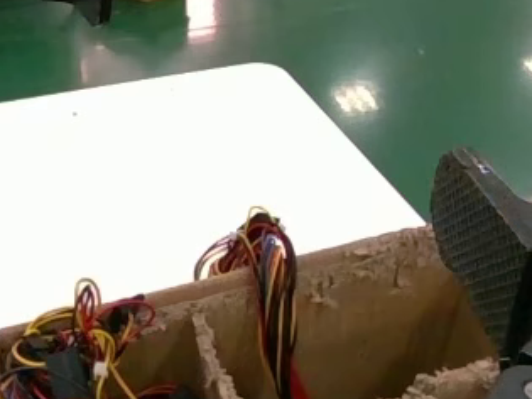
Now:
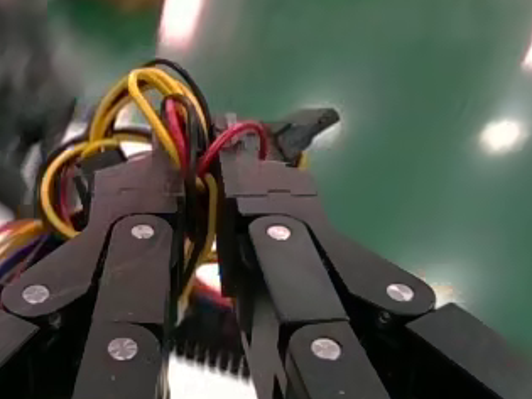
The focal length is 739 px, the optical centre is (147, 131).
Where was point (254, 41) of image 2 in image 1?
[280, 8]
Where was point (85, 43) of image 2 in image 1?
[114, 42]
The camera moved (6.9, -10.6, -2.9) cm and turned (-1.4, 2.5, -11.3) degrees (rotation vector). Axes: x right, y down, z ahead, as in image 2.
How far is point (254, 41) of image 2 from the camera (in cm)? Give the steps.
Same point in image 1: (280, 8)
Lens distortion: small
Corrected for the turn = (280, 8) rotated by (1.4, -2.5, 11.3) degrees = (271, 16)
Parallax in y = 16 − 41 = -25 px
Pixels from centre = 16 − 131 = -115 px
Depth = (focal length × move down − pixels from centre × move ahead) / parallax = (739 × (-10.6) − (-115) × (-2.9)) / (-25) = (-7833.4 − 333.5) / (-25) = -8166.9 / (-25) = 326.7 cm
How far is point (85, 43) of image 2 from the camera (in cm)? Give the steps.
Same point in image 1: (114, 42)
Lens distortion: small
Corrected for the turn = (114, 42) rotated by (1.4, -2.5, 11.3) degrees = (102, 16)
Parallax in y = 16 − 43 = -27 px
Pixels from centre = 16 − 131 = -115 px
Depth = (focal length × move down − pixels from centre × move ahead) / parallax = (739 × (-10.6) − (-115) × (-2.9)) / (-27) = (-7833.4 − 333.5) / (-27) = -8166.9 / (-27) = 302.5 cm
